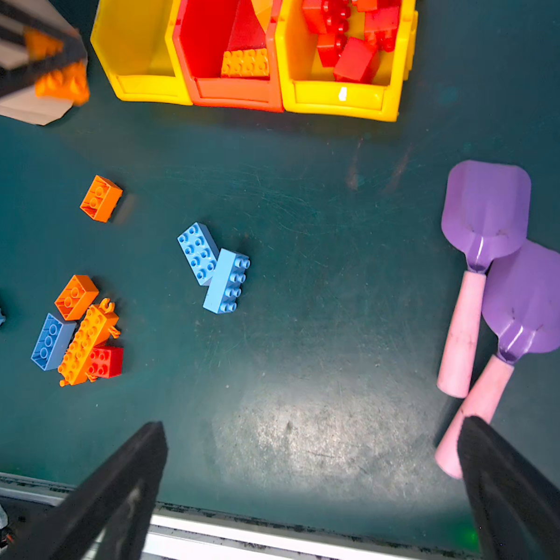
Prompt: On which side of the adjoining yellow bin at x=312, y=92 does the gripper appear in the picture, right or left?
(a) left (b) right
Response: a

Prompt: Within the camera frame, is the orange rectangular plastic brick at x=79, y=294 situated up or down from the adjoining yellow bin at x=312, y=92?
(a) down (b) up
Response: a

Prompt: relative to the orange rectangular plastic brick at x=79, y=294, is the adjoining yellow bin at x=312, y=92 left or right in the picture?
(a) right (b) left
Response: a

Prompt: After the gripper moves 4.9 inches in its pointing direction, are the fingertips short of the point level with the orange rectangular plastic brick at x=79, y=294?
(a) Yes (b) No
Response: a

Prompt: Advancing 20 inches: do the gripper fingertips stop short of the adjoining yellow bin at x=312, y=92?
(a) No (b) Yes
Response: a

